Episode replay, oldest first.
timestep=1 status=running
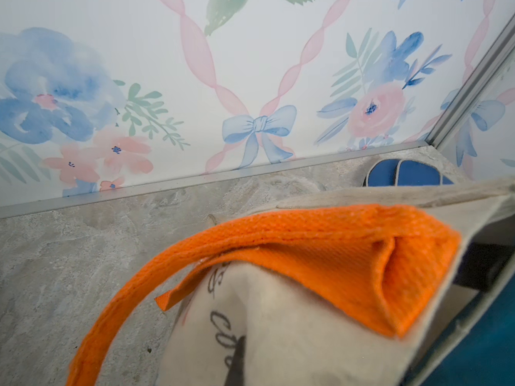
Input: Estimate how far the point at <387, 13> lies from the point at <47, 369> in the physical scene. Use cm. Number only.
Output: 62.1
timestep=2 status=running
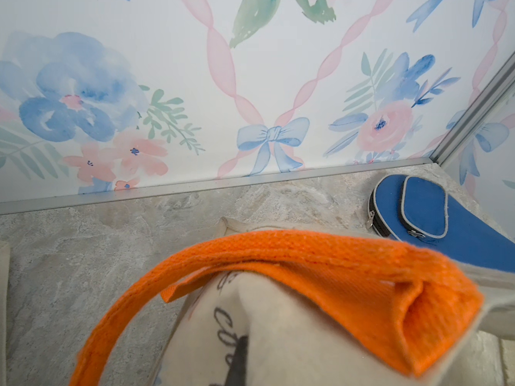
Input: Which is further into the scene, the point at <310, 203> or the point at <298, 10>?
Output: point at <310, 203>
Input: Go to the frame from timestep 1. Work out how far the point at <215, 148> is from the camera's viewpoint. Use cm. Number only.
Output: 45.8
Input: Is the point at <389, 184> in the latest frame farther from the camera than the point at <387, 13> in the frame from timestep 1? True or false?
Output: true
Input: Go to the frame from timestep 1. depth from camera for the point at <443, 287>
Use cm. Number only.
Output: 6.3
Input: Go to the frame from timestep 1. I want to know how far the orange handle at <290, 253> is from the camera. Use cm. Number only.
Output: 8.7
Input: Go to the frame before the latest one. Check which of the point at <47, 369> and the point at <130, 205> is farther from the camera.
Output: point at <130, 205>
